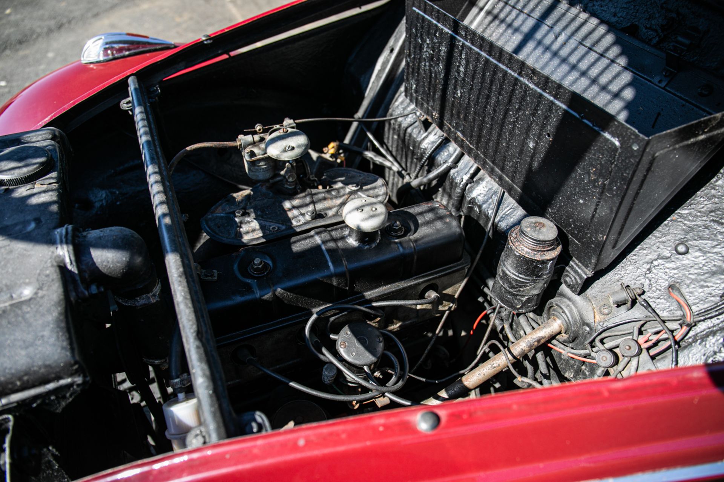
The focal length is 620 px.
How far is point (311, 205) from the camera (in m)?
1.321
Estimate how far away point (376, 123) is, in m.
1.647
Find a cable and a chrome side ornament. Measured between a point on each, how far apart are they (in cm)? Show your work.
Cable: at (463, 282), depth ≈ 128.7 cm
Chrome side ornament: at (120, 46), depth ≈ 161.7 cm
Difference in the image plane ≈ 102.4 cm
Depth difference = 161.7 - 128.7 = 33.0 cm
Distance = √(difference in the image plane² + depth difference²) = √(102.4² + 33.0²) = 107.6 cm
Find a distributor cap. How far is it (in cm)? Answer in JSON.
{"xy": [360, 344], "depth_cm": 109.4}
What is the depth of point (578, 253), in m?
1.103
